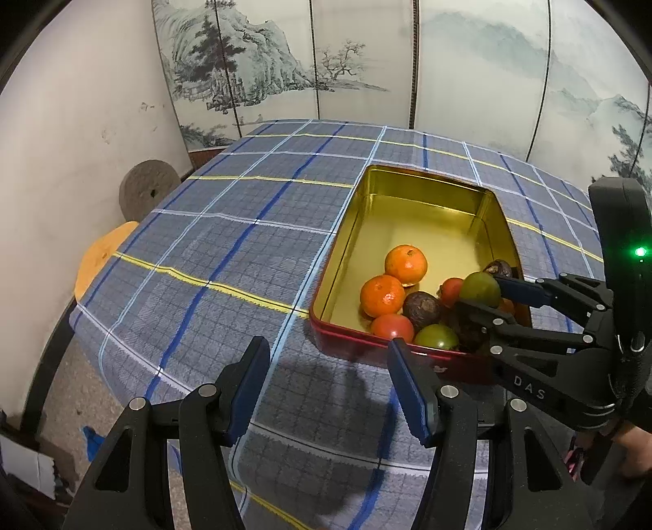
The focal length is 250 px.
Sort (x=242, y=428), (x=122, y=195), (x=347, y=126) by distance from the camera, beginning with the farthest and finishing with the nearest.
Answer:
(x=122, y=195) > (x=347, y=126) > (x=242, y=428)

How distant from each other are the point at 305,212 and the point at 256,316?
15.9 cm

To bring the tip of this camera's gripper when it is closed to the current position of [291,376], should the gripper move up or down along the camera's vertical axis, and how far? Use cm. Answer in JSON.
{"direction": "down", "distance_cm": 4.6}

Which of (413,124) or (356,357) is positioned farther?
(413,124)

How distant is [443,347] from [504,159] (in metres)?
0.568

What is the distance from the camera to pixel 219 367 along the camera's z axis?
7.57 inches

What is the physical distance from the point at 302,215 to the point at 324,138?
0.290 m

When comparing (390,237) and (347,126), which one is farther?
(347,126)

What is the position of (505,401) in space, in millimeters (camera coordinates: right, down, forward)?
(151, 106, 152)

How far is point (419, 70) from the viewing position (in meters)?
0.600

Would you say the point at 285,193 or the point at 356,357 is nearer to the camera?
the point at 356,357

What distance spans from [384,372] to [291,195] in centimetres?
27.2

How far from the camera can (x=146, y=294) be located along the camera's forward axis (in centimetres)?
24.6

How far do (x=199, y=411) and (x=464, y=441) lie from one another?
7.8 centimetres

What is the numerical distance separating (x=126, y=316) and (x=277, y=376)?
20.6 cm

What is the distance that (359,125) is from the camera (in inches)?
21.85

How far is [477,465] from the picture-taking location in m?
0.123

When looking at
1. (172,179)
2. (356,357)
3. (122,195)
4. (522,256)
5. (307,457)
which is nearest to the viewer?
(307,457)

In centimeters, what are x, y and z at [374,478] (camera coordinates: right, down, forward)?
(3.4, 14.1, 13.0)

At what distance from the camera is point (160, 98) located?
40.86 inches

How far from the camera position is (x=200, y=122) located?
1.204 metres

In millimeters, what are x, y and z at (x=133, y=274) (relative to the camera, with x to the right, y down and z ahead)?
(-266, -2, 269)

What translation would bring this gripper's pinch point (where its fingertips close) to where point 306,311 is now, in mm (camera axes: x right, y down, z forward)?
(-18, -3, 94)

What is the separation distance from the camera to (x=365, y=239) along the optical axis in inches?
10.92

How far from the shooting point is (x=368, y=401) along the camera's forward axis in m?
0.171

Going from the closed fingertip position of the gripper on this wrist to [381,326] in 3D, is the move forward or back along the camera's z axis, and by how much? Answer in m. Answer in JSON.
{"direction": "forward", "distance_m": 0.052}

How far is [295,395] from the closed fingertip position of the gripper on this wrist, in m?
0.078
